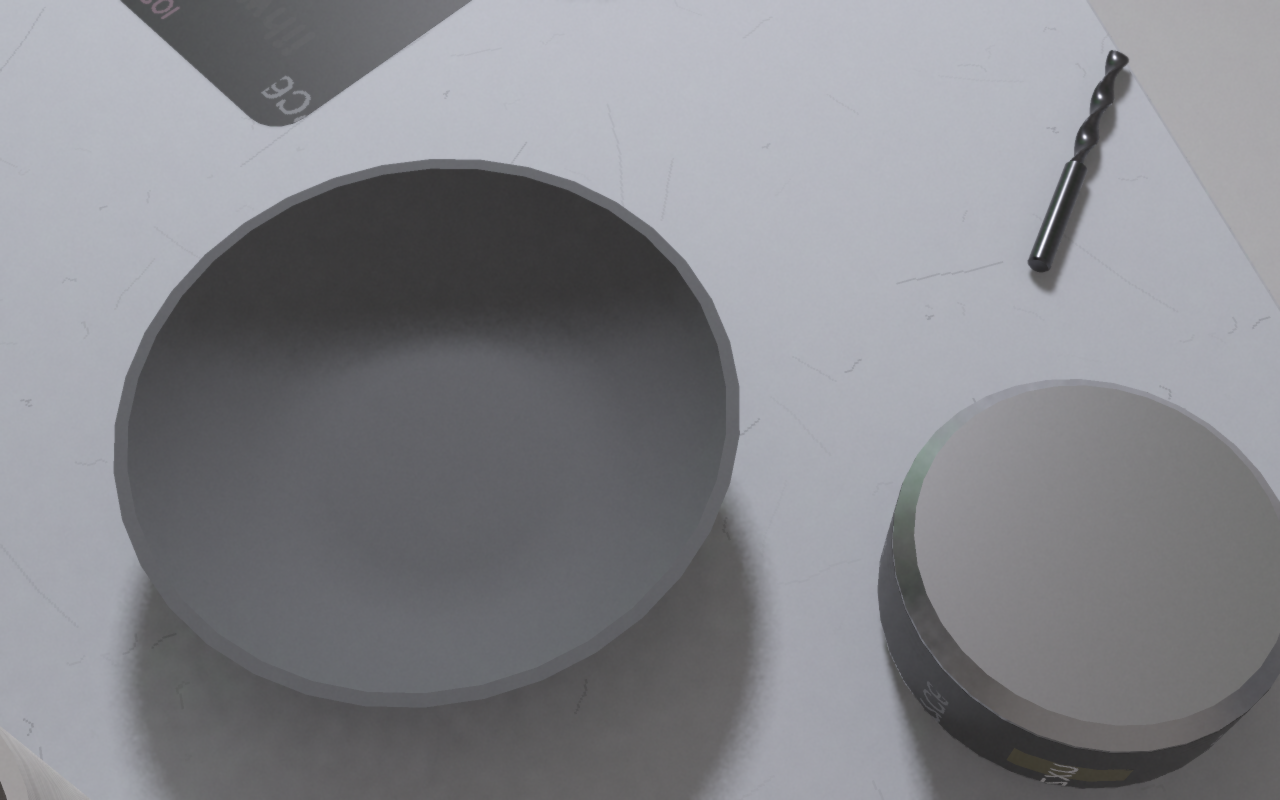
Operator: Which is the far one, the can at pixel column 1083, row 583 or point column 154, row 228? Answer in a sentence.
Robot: It's point column 154, row 228.
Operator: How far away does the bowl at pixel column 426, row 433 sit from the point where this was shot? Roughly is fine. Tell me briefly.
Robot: 37 cm.
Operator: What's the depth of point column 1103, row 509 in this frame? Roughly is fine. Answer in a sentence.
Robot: It's roughly 32 cm from the lens.
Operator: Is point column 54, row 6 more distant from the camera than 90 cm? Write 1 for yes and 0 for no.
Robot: 0
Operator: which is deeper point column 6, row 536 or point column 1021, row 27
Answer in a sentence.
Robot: Point column 1021, row 27 lies farther out.
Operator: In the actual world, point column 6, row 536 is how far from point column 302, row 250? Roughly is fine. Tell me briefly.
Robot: Around 10 cm, point to point.
